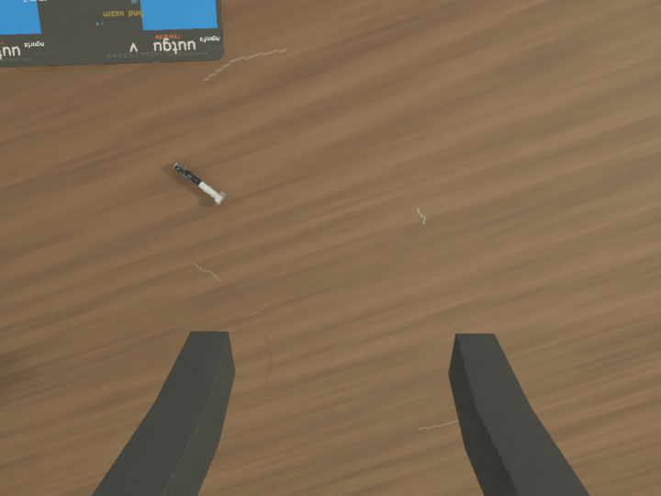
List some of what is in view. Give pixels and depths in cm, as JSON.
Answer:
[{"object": "bolt", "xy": [200, 184], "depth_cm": 18.7}]

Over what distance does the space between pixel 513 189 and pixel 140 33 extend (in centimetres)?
15.0

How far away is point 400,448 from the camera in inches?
8.47

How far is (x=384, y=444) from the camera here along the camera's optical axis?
0.214 m

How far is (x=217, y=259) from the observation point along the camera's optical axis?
7.73 inches

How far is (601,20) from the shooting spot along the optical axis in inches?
7.19

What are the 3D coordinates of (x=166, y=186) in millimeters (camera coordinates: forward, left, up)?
(190, 63, 23)

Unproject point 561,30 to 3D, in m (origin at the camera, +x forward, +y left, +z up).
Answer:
(0.183, -0.085, 0.080)

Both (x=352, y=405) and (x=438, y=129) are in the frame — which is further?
(x=352, y=405)

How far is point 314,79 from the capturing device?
18.4 centimetres

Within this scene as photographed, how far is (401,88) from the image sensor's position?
185 mm

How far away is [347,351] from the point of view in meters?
0.206

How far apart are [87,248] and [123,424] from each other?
7.6 centimetres

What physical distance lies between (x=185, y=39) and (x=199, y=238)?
0.073 metres

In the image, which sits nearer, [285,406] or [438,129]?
[438,129]

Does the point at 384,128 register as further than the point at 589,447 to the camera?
No

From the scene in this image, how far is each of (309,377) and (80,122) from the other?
0.436 ft

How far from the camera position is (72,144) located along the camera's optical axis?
18.6cm
